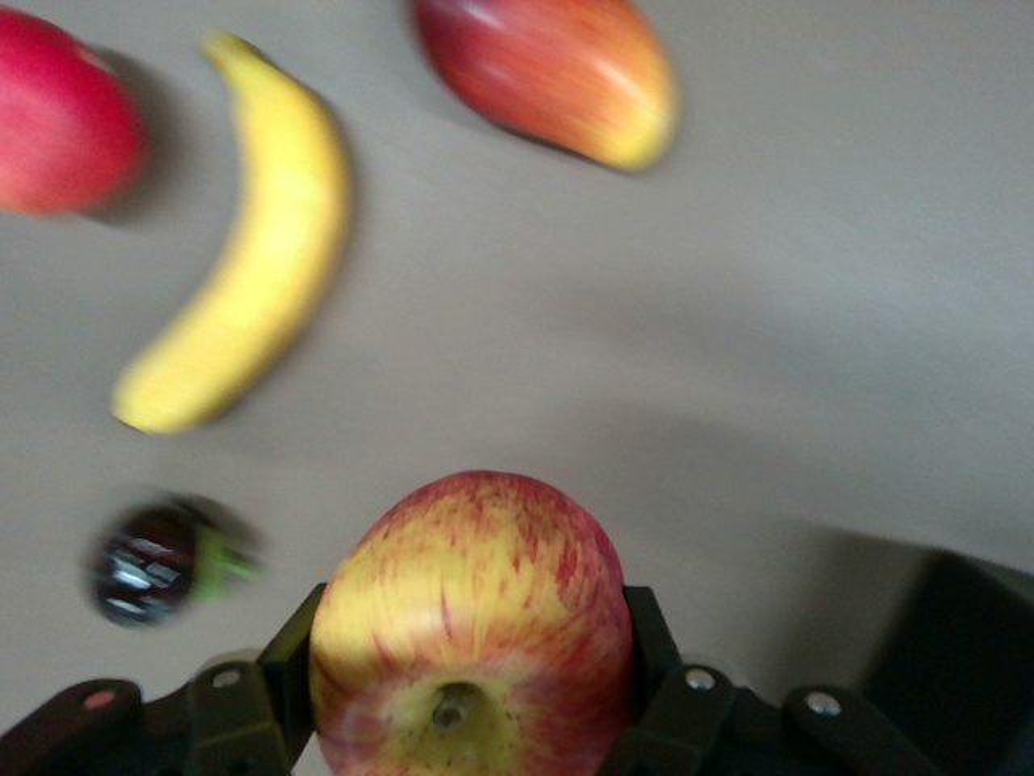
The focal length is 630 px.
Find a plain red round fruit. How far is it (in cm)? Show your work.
Position in the image: (57, 113)
Edges: (73, 37), (73, 212)
Span in the image = 212 - 37 = 175 px
Real span ≈ 7.0 cm
Depth = focal length * real span / span in the image = 630 * 7.0 / 175 = 25.2 cm
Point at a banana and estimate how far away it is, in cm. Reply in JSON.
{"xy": [244, 261], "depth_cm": 27.5}
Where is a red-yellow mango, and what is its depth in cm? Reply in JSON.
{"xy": [550, 73], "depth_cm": 23.9}
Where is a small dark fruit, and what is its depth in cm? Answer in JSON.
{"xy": [154, 558], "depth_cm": 30.4}
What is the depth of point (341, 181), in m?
0.294
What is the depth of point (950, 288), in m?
0.309
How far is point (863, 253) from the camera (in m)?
0.305
